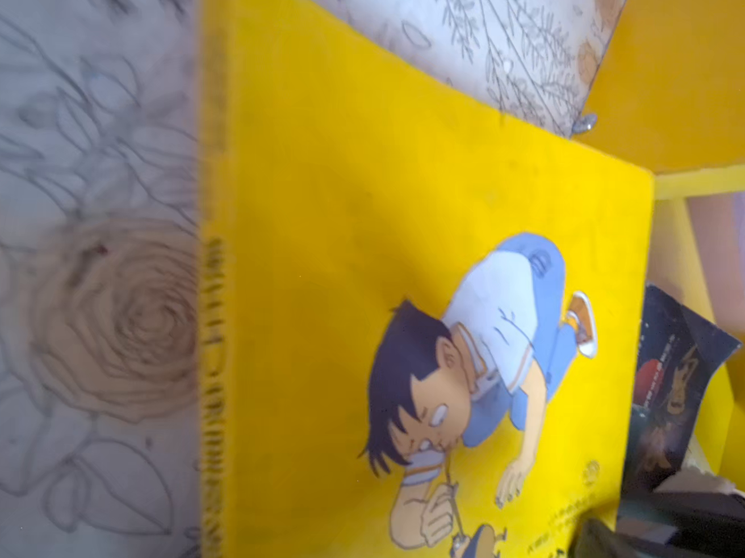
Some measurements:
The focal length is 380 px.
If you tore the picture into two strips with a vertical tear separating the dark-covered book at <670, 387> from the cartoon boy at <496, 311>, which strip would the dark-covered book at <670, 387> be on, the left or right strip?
right
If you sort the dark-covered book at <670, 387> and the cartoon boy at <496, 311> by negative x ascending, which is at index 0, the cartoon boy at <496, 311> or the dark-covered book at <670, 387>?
the dark-covered book
